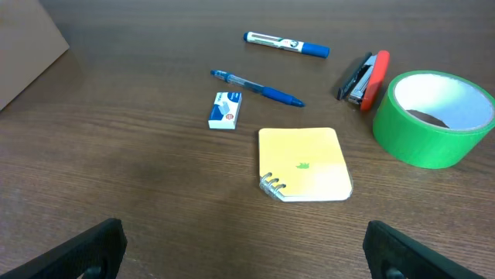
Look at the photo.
closer to gripper tips (the blue marker at pixel (308,49), the green tape roll at pixel (435,118)): green tape roll
gripper lateral delta to the yellow notepad at pixel (305,175) (inches): right 2
forward distance from fingertips along the tool axis to the small white-blue eraser box at pixel (222,120) (inches): 8
